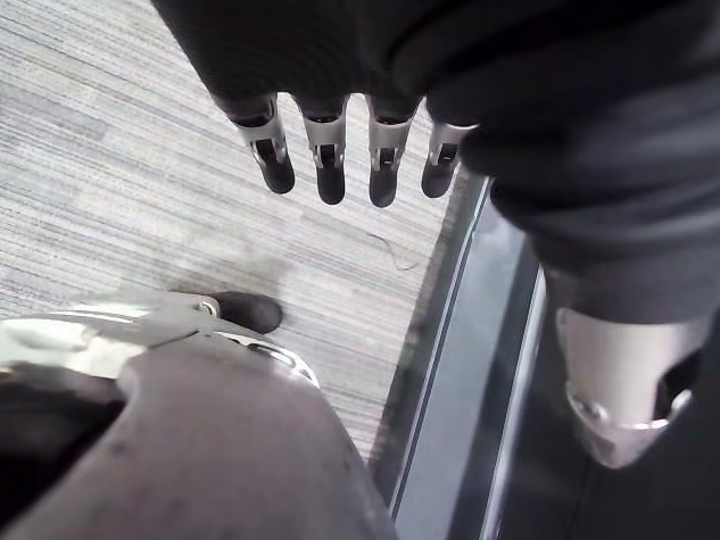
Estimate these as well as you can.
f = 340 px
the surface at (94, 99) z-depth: 52.5 cm.
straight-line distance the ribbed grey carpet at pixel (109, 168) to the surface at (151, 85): 14.3 cm.
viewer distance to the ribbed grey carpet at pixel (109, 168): 52.2 cm.
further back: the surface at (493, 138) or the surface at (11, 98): The surface at (11, 98).
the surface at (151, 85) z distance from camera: 54.7 cm.
